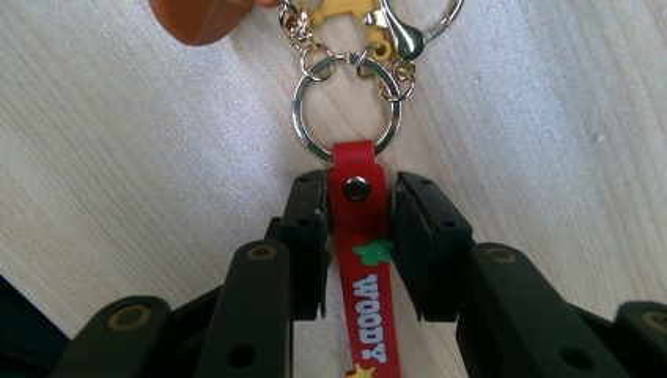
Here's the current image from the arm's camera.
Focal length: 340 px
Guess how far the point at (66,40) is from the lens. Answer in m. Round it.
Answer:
About 0.10 metres
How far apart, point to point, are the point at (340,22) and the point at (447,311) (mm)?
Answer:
About 86 millimetres
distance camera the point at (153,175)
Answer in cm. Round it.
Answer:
About 12 centimetres
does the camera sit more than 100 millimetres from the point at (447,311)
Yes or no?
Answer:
No
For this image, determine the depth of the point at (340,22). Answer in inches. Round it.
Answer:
About 4 inches
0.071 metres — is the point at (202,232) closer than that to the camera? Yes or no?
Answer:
No
